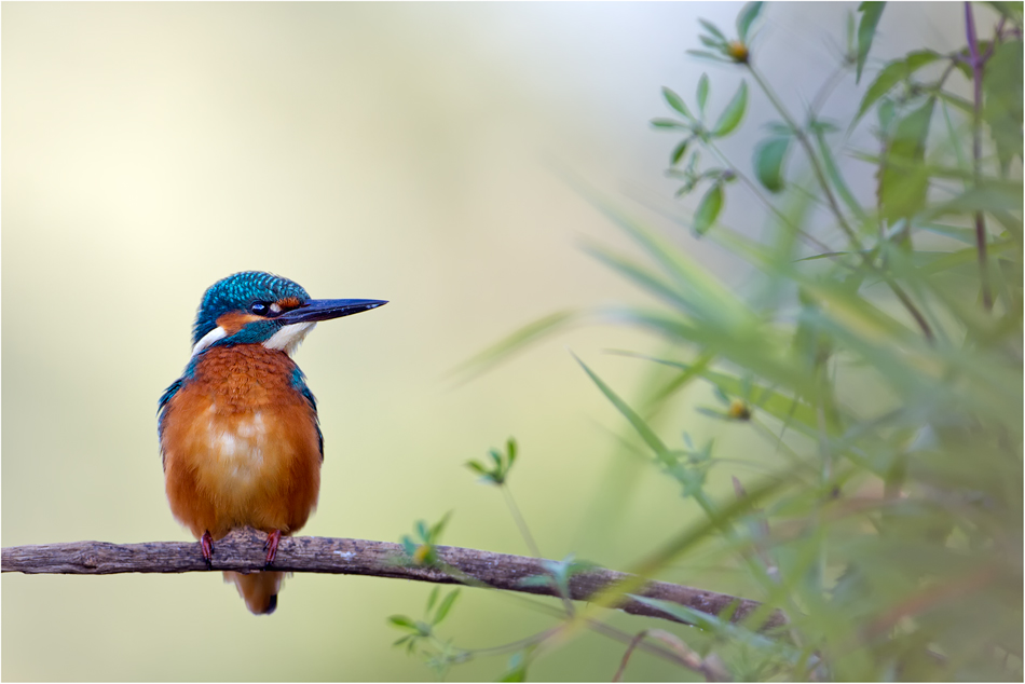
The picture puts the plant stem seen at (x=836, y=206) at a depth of forty-two centimetres.
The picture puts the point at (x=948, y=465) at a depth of thirty-four centimetres.
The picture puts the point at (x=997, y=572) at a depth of thirty-three centimetres.
